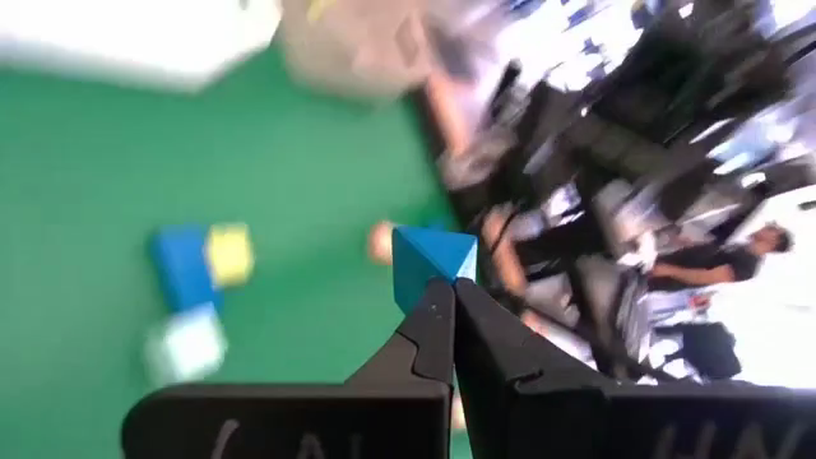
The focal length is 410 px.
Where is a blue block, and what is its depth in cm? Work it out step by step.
Position in the image: (180, 241)
Edges: (177, 227), (193, 307)
Size in the image = sqrt((193 - 177)^2 + (307 - 227)^2) = 82 px
True size ≈ 5.5 cm
Distance from the camera = focal length * true size / size in the image = 410 * 5.5 / 82 = 27.5 cm
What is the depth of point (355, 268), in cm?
42.9
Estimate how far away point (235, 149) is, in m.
0.353
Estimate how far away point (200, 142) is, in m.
0.328
